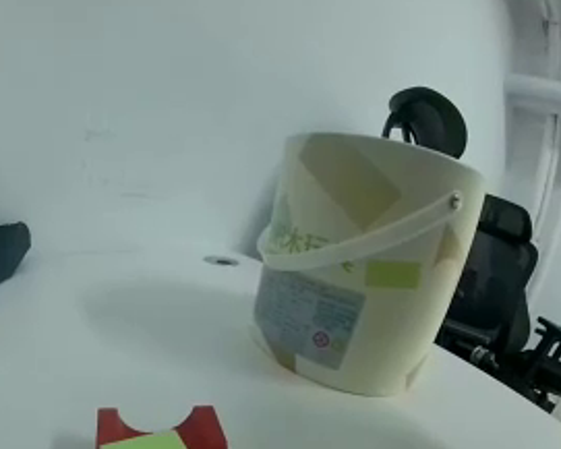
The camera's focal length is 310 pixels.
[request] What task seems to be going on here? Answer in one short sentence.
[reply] It may be a tabletop task involving the bucket and a red and green piece, but the exact task isn't clear.
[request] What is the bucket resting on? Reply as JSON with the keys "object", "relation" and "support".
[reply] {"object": "bucket", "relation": "on", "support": "white table"}
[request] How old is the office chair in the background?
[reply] The photo can't show how old the chair is.
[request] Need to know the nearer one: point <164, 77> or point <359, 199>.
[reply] point <359, 199>
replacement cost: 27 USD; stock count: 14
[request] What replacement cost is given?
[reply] 27 USD
